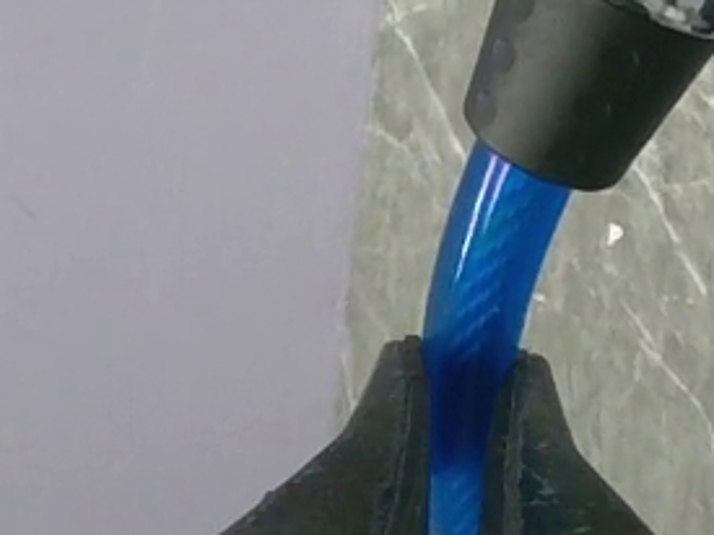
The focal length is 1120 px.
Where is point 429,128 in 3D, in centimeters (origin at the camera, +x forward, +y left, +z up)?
(70.5, -4.7, 8.7)

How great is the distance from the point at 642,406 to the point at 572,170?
44.2cm

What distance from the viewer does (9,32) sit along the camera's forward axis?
0.672 m

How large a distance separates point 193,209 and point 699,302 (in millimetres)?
363

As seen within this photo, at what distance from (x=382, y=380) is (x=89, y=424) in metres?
0.653

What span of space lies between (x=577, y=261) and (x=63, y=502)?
0.380 meters

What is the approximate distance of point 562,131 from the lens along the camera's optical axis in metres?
0.107

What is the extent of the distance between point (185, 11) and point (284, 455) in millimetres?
314

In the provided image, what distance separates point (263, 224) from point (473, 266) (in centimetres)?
65.2

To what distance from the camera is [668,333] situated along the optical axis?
514 mm

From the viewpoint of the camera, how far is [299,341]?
801 millimetres

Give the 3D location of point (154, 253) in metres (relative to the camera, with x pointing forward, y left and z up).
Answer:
(0.740, 0.125, 0.010)

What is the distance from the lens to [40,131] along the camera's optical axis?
0.692 metres

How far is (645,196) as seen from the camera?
528mm

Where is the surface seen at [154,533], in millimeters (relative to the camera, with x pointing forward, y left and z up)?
(787, 132, -179)

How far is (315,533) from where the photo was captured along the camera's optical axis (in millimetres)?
87

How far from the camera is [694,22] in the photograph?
9.9cm

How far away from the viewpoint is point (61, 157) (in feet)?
2.299

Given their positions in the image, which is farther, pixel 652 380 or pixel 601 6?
pixel 652 380
